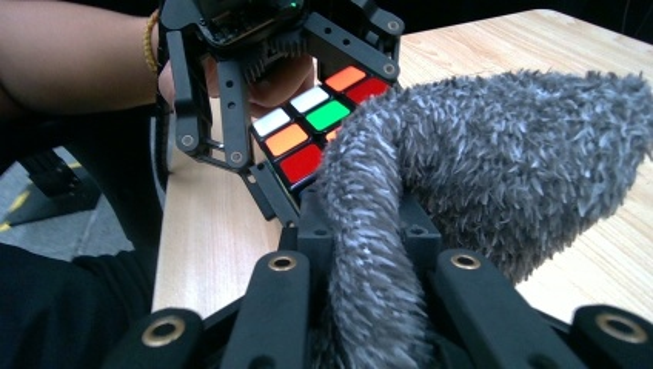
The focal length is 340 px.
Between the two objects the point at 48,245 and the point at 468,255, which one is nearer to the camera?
the point at 468,255

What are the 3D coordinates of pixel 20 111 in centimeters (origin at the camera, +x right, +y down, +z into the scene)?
(-28.4, -6.8, 30.9)

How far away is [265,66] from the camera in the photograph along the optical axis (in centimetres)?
17.7

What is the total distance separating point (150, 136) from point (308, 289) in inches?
16.85

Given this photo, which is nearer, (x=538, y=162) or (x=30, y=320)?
(x=538, y=162)

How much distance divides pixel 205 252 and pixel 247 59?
0.156 meters

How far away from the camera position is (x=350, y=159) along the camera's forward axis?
0.084 metres

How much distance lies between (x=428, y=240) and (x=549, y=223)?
4.2cm

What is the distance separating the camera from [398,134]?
0.289 feet

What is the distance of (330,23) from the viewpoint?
0.497 ft

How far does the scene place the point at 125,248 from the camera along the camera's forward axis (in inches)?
42.05

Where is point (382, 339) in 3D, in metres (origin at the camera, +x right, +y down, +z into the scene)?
(0.011, 0.029, 0.063)

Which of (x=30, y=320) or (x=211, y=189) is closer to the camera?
(x=30, y=320)

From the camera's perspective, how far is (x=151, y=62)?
250mm

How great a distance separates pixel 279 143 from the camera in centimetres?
13.4

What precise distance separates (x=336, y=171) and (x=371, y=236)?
20mm

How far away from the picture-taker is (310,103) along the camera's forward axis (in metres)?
0.143
